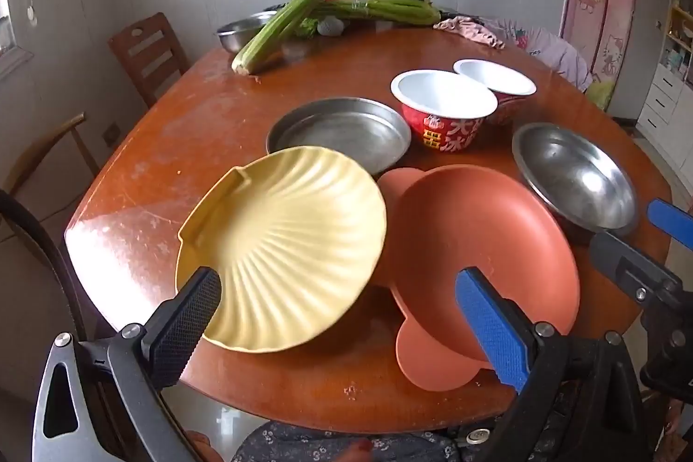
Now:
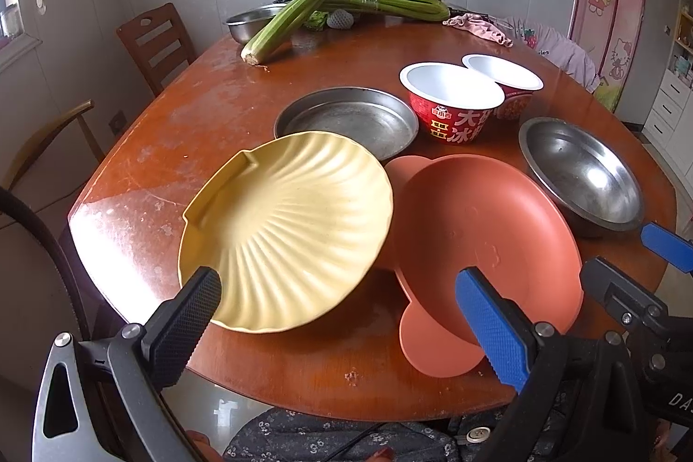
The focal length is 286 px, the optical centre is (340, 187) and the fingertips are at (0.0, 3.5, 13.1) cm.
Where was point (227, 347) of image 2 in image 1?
[228, 365]
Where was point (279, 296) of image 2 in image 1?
[277, 315]
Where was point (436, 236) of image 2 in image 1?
[431, 248]
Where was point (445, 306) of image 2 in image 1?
[441, 319]
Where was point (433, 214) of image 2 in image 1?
[427, 226]
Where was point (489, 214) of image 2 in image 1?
[483, 224]
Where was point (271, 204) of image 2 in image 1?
[266, 221]
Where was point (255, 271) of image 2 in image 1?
[252, 291]
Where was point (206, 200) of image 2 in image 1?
[201, 218]
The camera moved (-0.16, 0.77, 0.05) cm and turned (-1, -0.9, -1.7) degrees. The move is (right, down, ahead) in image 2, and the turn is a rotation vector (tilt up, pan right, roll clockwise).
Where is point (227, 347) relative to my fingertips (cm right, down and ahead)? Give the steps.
In image 1: (228, 365)
Lens distortion: too large to triangulate
Depth by eye ≈ 14.4 cm
Right of the camera ≈ -6.8 cm
Down from the camera ≈ 9.7 cm
From the fingertips = (right, down, depth) − fingertips = (-6.8, 9.7, 14.4) − (0.0, 3.5, 13.1) = (-6.8, 6.2, 1.3) cm
Is that point where the fingertips would close? no
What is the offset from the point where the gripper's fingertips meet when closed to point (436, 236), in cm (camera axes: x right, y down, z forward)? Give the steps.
In image 1: (431, 248)
Lens distortion: too large to triangulate
Depth by eye ≈ 18.8 cm
Right of the camera ≈ 6.6 cm
Down from the camera ≈ 3.4 cm
From the fingertips = (right, down, depth) − fingertips = (6.6, 3.4, 18.8) − (0.0, 3.5, 13.1) = (6.6, -0.1, 5.7) cm
Is that point where the fingertips would close? no
